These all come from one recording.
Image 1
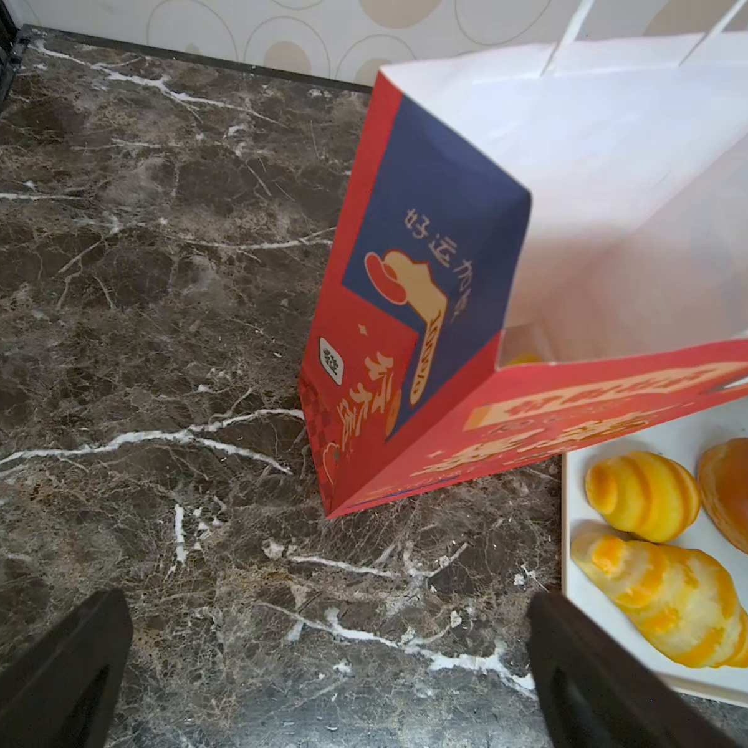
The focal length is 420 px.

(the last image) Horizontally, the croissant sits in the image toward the right.
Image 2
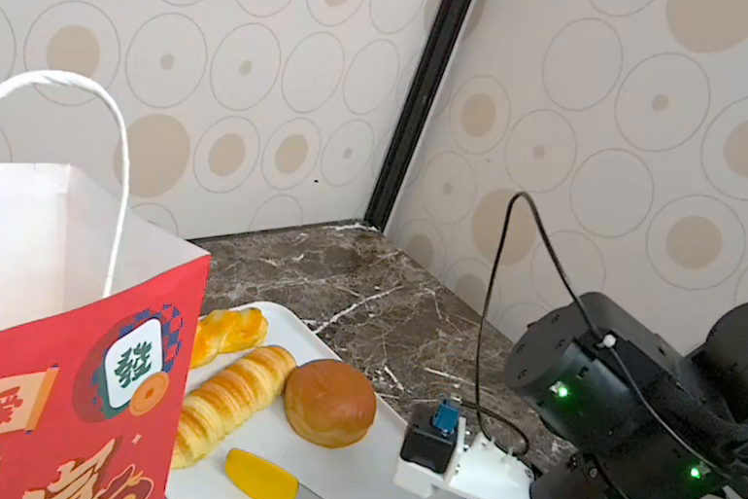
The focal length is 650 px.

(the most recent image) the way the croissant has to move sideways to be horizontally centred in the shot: right.
